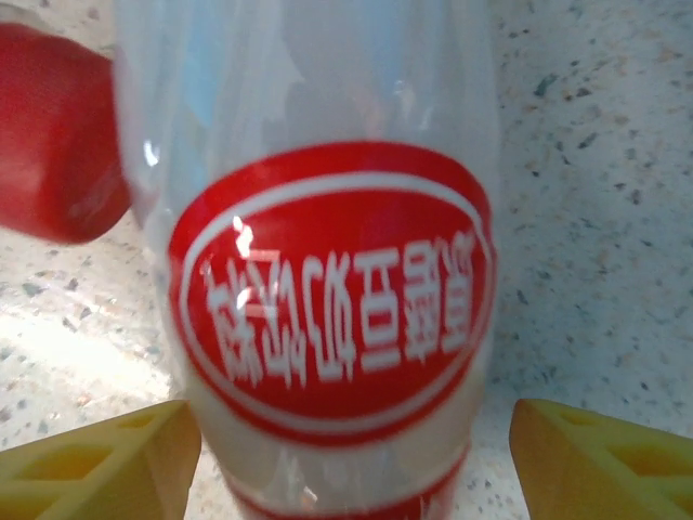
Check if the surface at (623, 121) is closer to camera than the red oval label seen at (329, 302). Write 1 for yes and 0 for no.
0

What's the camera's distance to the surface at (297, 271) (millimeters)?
Roughly 44 mm.

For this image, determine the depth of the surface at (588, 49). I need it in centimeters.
Roughly 9.3 cm.

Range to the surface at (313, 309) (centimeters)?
Roughly 4.5 cm.

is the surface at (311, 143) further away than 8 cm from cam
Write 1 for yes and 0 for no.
0

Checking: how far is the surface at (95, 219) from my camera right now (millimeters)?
Roughly 65 mm.

